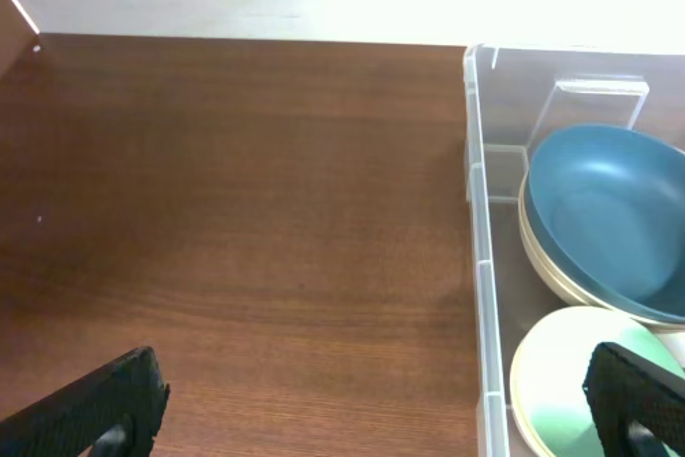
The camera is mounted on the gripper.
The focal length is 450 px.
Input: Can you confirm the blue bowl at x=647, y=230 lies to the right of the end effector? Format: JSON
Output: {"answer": true}
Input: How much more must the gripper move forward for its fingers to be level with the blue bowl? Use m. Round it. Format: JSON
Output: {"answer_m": 0.30}
